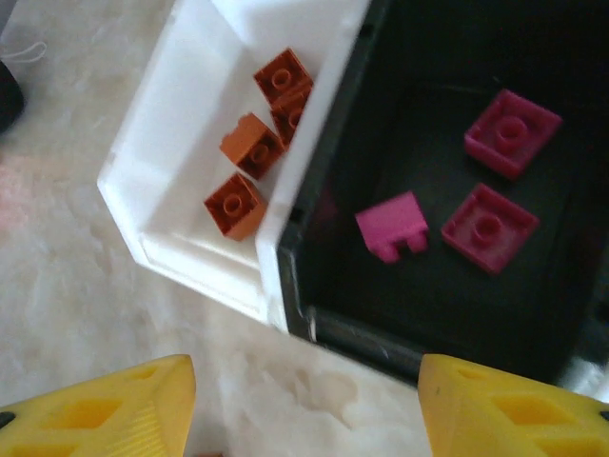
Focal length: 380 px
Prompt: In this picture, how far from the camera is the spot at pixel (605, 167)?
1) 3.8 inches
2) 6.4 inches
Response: 2

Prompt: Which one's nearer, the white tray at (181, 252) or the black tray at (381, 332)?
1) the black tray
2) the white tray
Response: 1

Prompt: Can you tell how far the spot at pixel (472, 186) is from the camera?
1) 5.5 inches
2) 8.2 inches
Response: 2

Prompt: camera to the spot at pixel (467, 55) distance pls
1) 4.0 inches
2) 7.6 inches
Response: 2

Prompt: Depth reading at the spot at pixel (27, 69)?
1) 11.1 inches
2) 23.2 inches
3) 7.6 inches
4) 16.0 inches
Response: 4

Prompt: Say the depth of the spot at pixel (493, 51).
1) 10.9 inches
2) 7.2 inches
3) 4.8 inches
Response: 2

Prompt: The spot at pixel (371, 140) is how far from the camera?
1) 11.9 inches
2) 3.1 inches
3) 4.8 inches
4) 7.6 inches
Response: 4

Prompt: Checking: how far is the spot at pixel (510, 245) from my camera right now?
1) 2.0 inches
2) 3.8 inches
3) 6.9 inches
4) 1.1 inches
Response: 3

